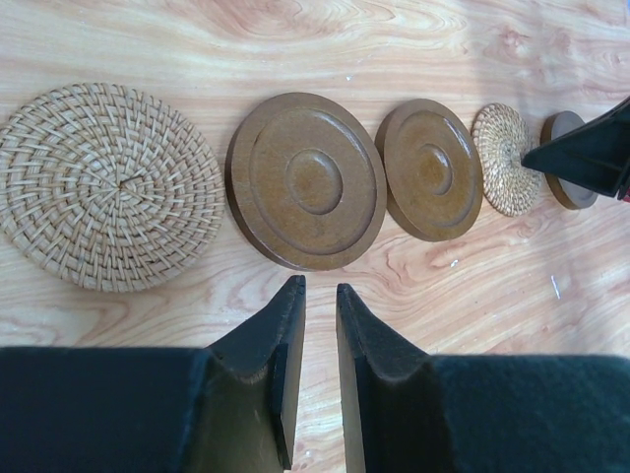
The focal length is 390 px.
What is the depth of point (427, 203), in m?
0.285
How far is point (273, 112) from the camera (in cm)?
22.2
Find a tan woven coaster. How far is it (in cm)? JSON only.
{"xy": [112, 197], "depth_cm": 17.9}
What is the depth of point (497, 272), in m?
0.337
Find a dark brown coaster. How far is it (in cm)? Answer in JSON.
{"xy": [307, 196], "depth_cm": 23.4}
